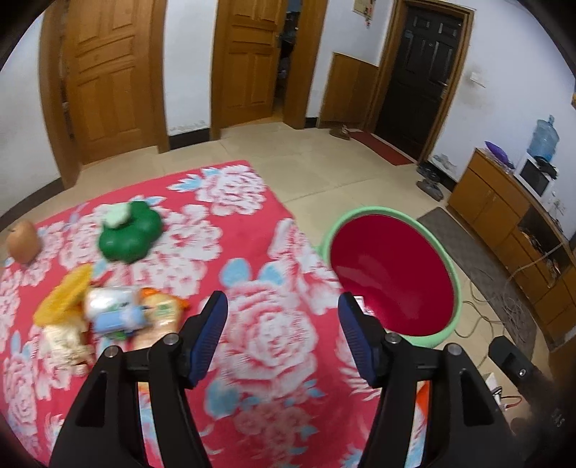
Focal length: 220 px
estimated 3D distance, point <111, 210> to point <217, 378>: 228 millimetres
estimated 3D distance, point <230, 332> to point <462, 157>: 2380 millimetres
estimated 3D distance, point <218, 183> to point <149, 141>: 1734 millimetres
